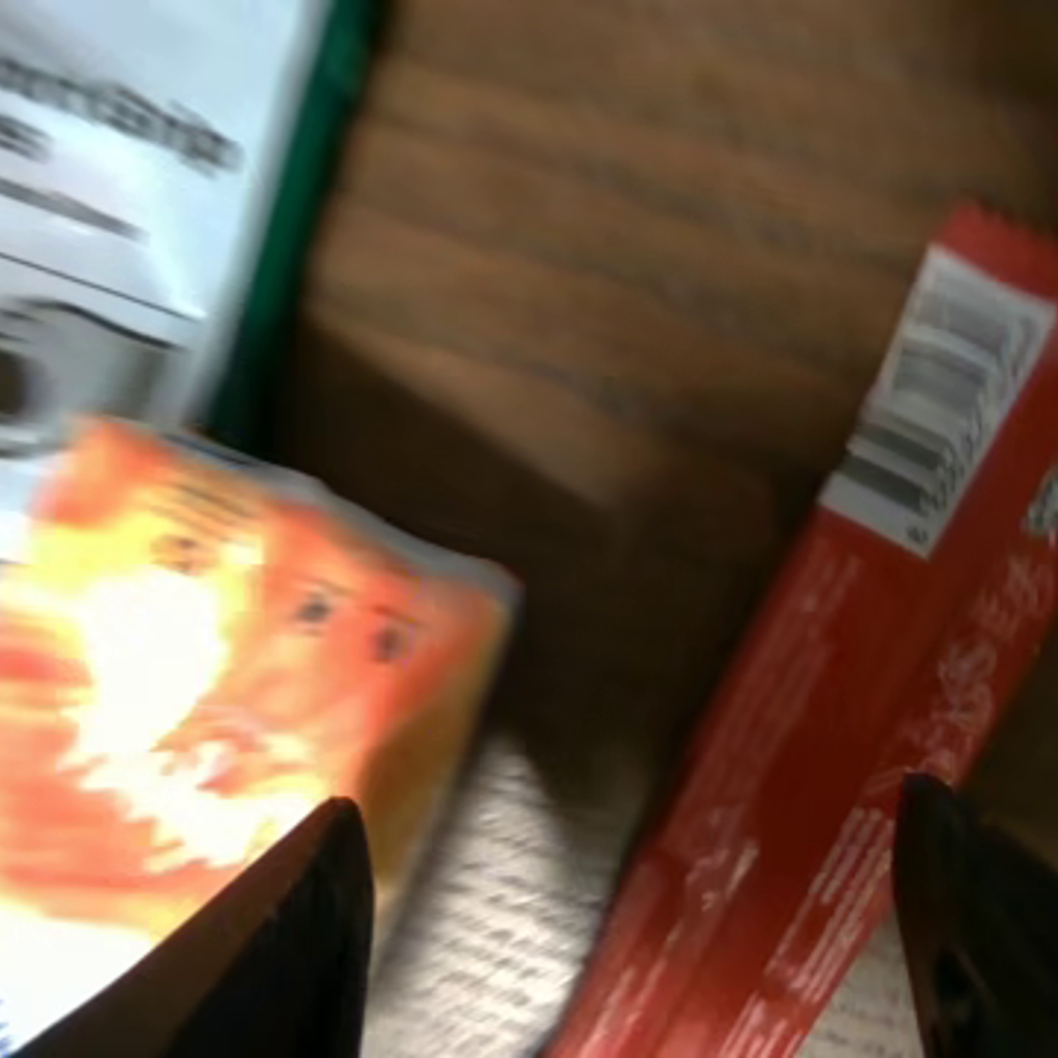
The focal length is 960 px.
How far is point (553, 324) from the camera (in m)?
0.124
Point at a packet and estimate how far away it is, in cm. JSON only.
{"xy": [1041, 354], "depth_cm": 10.7}
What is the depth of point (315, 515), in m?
0.103
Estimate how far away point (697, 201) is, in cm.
12.1
